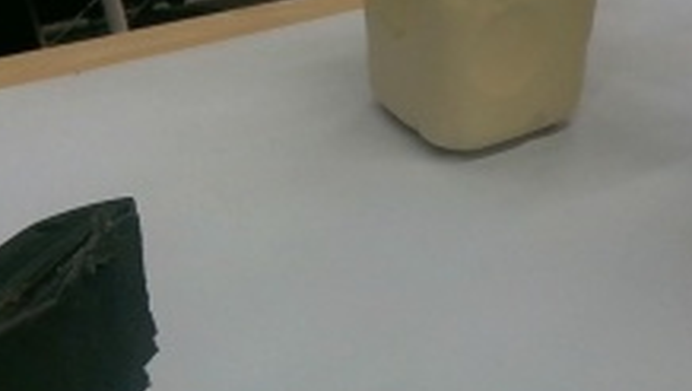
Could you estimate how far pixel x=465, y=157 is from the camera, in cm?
Pixel x=465, y=157 sits about 30.2 centimetres away.

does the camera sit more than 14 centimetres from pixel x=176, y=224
Yes

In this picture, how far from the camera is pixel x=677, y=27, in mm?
It's roughly 406 millimetres from the lens.

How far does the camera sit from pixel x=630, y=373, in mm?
About 201 millimetres.

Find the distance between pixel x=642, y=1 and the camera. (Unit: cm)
44.4 centimetres from the camera.

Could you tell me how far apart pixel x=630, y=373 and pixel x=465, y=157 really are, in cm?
approx 12.8 centimetres

